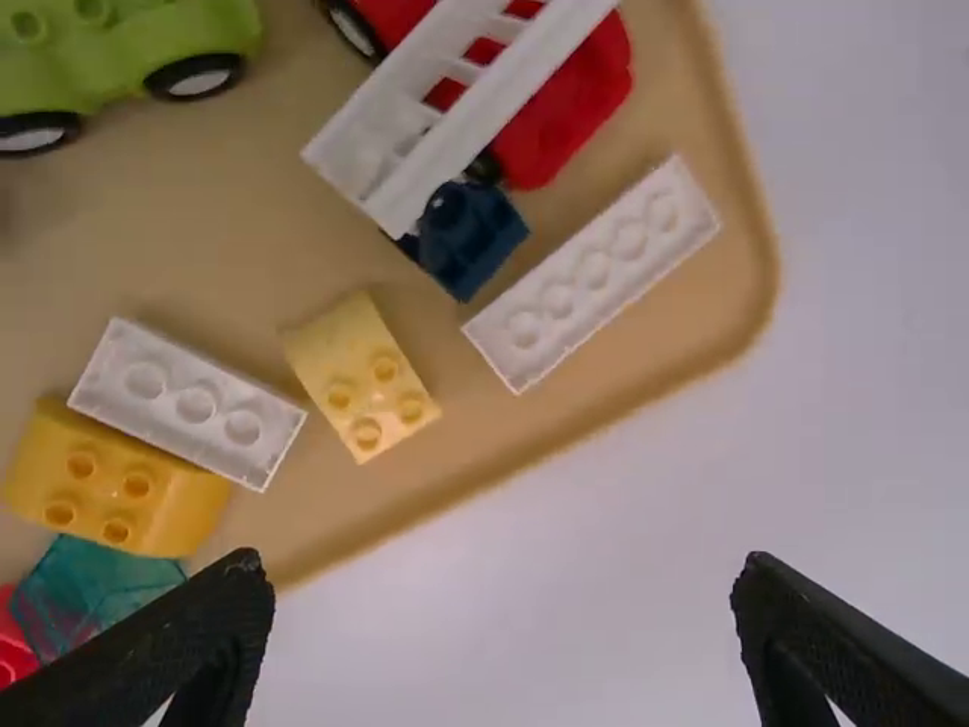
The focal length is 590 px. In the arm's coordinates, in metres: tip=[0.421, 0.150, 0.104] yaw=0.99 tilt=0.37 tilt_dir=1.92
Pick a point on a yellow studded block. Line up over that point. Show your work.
Yellow studded block: pixel (344, 355)
Going straight down, the gripper lands at: (427, 425)
Error right in the image ~ -0.025 m
Error up in the image ~ 0.024 m
Image right, in the arm's axes = (cos(yaw), sin(yaw)) = (cos(0.99), sin(0.99)) = (0.549, 0.836)
Image up, in the arm's axes = (-sin(yaw), cos(yaw)) = (-0.836, 0.549)
Move = error right * image right + error up * image up = -0.025 * (0.549, 0.836) + 0.024 * (-0.836, 0.549) = (-0.034, -0.008) m
Goal = tip + move = (0.421, 0.150) + (-0.034, -0.008) = (0.387, 0.142) m
Length of the move = sqrt((-0.034)**2 + (-0.008)**2) = 0.035 m
Lined up already (within 0.02 m)? 0.035 >= 0.02, so no
